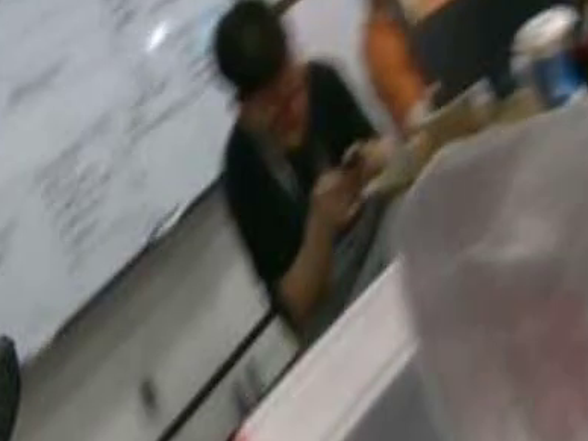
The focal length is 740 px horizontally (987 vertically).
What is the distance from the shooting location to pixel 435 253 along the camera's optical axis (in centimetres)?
36.7

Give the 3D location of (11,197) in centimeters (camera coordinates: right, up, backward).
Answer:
(-84.7, 5.1, -217.6)

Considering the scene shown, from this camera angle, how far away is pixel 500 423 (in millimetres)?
380

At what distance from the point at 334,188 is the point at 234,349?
1.176 m

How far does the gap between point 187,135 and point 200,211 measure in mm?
292

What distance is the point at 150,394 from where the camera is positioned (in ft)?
8.540

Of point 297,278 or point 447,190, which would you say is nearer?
point 447,190

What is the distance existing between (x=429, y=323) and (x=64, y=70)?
216.3 cm

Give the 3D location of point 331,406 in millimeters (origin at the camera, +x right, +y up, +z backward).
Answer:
(16, -60, -315)

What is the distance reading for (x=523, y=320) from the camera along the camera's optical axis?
36.9 cm

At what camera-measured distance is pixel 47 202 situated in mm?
2245

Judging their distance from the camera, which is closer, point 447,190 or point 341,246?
point 447,190

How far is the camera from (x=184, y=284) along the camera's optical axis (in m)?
2.741

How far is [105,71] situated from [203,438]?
41.43 inches

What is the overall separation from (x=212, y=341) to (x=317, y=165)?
109.4cm

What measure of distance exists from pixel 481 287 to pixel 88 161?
2.124 metres

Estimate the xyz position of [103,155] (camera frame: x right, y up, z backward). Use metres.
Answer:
(-0.618, 0.157, -2.381)

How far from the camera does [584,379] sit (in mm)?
372

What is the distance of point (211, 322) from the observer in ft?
9.189

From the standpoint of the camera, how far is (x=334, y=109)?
1.920 meters
